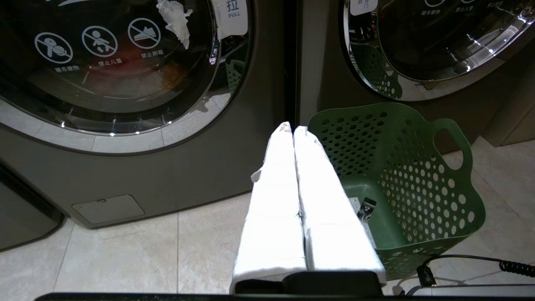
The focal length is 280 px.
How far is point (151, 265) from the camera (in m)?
0.768
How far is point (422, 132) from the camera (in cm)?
65.7
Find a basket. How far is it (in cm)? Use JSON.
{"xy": [418, 180], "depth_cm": 68.5}
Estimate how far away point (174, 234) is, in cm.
82.6
